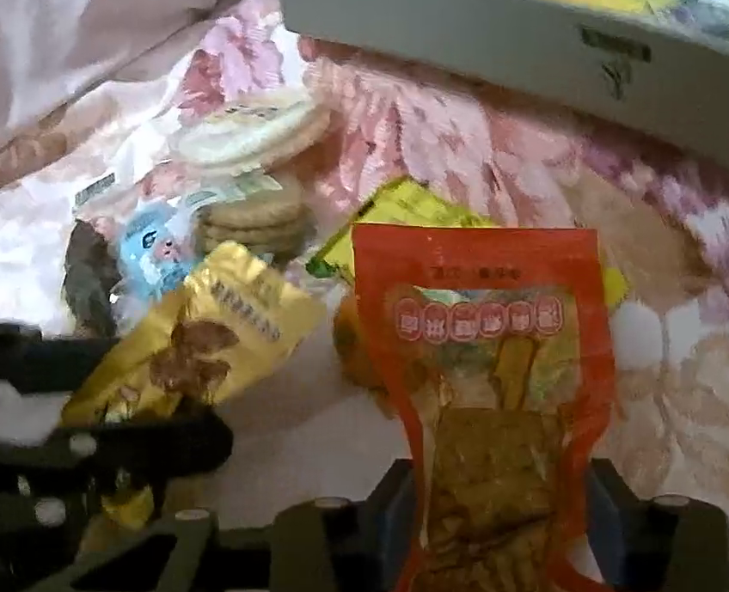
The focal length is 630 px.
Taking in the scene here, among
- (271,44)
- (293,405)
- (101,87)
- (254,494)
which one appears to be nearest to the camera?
(254,494)

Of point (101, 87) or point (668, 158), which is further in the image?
point (101, 87)

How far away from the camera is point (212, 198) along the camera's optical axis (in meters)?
0.25

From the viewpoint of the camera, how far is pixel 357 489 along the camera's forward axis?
18.3 centimetres

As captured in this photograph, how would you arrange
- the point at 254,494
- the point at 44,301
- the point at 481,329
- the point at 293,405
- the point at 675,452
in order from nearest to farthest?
the point at 481,329
the point at 675,452
the point at 254,494
the point at 293,405
the point at 44,301

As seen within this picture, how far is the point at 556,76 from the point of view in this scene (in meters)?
0.18

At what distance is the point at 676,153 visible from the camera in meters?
0.18

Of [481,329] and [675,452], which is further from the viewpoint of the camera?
[675,452]

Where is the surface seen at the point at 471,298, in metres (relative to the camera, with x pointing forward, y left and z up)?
(0.134, -0.023, -0.001)

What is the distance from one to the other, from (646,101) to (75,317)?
238 millimetres

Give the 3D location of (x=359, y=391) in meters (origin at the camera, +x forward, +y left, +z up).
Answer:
(0.210, 0.002, -0.031)

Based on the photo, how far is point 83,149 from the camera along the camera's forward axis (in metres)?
0.40

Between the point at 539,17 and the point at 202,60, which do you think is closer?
the point at 539,17

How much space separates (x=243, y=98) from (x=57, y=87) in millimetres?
151

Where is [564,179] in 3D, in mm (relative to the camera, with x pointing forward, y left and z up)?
(214, -69, 42)

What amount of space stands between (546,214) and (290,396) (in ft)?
0.37

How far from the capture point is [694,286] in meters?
0.19

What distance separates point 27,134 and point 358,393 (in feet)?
1.02

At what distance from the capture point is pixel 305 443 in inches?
7.80

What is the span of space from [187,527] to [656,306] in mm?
172

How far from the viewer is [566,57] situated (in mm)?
174

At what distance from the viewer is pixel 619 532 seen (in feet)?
0.30
